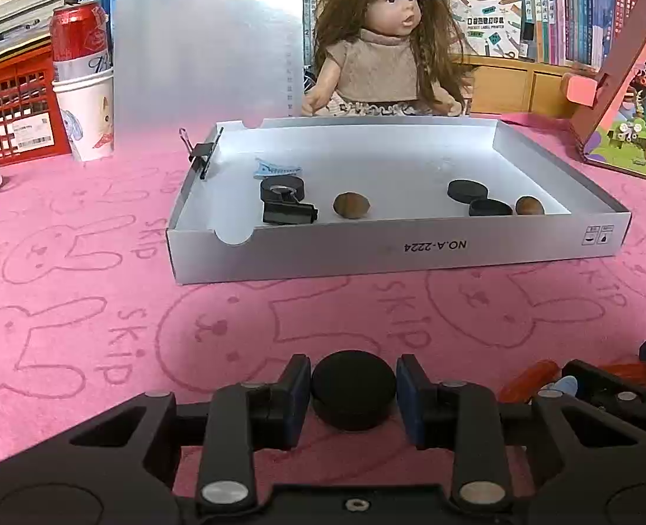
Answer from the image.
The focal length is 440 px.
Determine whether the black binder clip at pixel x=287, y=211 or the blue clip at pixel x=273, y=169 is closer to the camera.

the black binder clip

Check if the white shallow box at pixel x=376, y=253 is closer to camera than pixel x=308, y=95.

yep

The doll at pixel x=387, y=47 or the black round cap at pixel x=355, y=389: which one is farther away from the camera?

the doll

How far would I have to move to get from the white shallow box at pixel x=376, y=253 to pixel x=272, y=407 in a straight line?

~15.4 centimetres

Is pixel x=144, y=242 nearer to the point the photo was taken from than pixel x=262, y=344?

nope

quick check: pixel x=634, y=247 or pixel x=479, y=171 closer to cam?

pixel x=634, y=247

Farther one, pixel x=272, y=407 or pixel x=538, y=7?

pixel x=538, y=7

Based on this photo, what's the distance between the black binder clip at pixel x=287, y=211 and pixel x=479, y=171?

~20.4 centimetres

